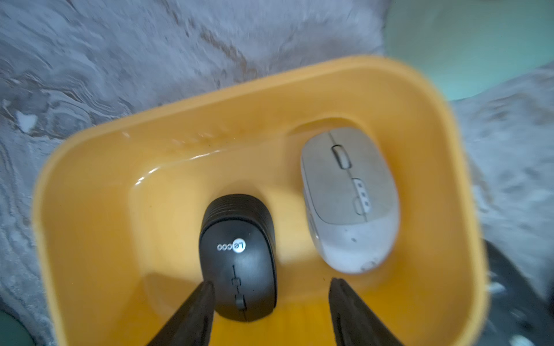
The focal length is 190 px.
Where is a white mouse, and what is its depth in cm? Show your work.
Position in the image: (351, 195)
Edge pixels: (306, 207), (397, 192)
Apparent size = sqrt((397 - 306)**2 + (207 - 192)**2) = 92 px
Physical size ~ 6.0 cm
Distance from the camera = focal length * physical size / apparent size = 190 * 6.0 / 92 = 12.4 cm
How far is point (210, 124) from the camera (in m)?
0.134
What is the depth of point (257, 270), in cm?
13.8
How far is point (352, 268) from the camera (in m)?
0.125
